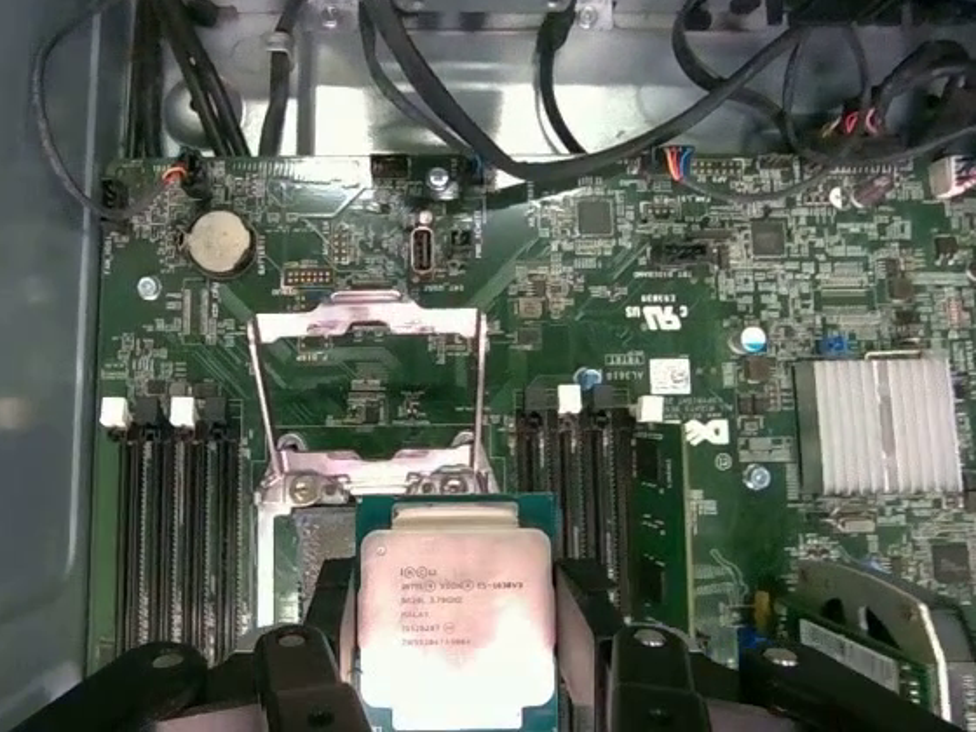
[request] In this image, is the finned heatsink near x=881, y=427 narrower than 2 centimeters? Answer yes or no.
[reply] No.
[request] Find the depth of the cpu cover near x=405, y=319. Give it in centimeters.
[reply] About 22.3 centimeters.
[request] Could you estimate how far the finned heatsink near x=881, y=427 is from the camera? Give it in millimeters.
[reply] About 212 millimeters.
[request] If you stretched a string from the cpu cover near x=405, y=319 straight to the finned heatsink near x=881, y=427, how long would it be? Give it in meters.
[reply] About 0.152 meters.
